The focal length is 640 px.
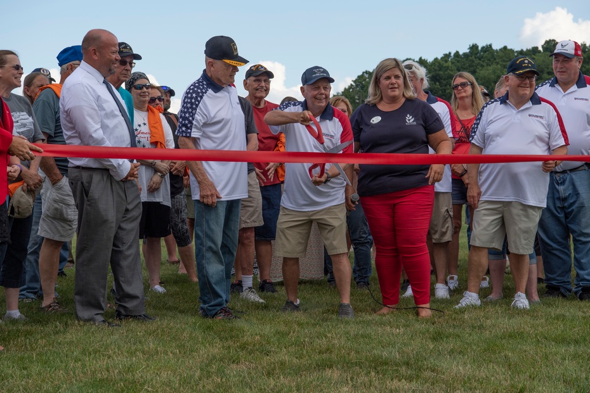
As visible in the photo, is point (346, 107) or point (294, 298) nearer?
point (294, 298)

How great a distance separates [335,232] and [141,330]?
1.90 meters

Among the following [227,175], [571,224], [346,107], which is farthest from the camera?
[346,107]

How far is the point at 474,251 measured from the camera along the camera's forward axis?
20.3 feet

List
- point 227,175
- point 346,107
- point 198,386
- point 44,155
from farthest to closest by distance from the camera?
point 346,107 → point 227,175 → point 44,155 → point 198,386

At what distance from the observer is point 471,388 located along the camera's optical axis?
3570mm

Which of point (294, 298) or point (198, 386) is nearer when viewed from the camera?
point (198, 386)

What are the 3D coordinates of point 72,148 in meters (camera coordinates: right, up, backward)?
(-1.61, 0.35, -4.69)

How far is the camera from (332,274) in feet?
26.4

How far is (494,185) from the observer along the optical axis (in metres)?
6.04

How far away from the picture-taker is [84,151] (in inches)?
185

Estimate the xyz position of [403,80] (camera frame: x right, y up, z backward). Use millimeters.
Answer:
(965, 1032, -5714)

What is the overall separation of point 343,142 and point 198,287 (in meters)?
2.87

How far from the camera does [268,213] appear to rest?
7643 mm

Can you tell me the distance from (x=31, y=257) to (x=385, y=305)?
11.9ft

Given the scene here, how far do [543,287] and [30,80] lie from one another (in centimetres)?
629

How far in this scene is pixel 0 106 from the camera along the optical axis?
449 centimetres

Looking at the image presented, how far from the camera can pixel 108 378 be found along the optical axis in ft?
12.3

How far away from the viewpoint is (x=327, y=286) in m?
7.69

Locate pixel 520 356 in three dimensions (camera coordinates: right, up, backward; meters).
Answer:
(1.46, -1.04, -4.17)

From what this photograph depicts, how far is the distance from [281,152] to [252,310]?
1607 mm

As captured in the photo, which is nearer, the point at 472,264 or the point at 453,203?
the point at 472,264

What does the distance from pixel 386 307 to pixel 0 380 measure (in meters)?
3.36
